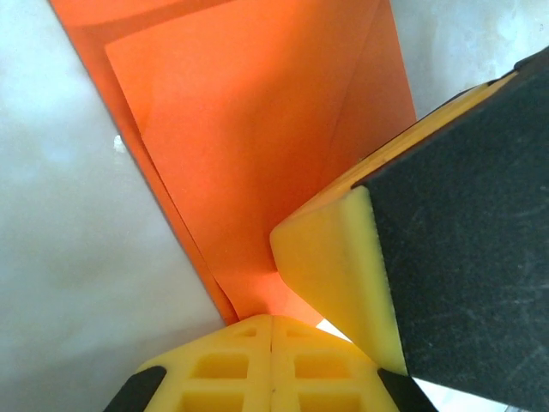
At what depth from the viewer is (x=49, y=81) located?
0.061m

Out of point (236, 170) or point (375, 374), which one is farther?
point (236, 170)

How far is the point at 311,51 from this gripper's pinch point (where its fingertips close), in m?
0.079

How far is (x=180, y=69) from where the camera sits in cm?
7.5

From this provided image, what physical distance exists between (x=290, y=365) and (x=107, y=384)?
41 mm

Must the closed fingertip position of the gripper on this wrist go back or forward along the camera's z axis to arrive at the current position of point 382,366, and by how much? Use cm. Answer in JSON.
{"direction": "back", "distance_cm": 3.1}

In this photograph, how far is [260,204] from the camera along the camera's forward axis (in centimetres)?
9.0

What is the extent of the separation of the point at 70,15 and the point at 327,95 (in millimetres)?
66

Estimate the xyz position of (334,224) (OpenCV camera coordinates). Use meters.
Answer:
(0.012, 0.003, 0.060)

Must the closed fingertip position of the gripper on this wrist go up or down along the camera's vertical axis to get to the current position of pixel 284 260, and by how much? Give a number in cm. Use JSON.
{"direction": "up", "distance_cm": 2.1}

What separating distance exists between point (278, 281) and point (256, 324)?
16mm

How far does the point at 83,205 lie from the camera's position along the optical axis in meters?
0.067

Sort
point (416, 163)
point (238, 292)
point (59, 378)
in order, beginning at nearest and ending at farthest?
1. point (416, 163)
2. point (59, 378)
3. point (238, 292)

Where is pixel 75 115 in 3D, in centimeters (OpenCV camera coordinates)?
(-3.7, -1.8, 6.4)

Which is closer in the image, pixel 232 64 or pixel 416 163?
pixel 416 163

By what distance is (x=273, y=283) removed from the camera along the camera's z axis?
0.315 ft

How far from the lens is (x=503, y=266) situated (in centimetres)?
4.4

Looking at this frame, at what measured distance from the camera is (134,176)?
0.072 metres

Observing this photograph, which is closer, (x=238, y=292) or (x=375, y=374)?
(x=375, y=374)

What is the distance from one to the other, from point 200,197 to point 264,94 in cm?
3.2

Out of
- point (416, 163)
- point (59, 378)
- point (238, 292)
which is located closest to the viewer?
point (416, 163)

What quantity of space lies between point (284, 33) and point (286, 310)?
7.7cm

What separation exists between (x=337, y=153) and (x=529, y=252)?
67 mm

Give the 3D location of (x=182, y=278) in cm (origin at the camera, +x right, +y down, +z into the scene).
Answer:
(-2.1, 1.7, 8.0)

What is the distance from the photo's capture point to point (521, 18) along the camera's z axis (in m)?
0.160

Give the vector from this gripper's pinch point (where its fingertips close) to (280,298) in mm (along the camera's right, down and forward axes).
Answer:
(2, -8, 4)

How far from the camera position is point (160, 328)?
79 millimetres
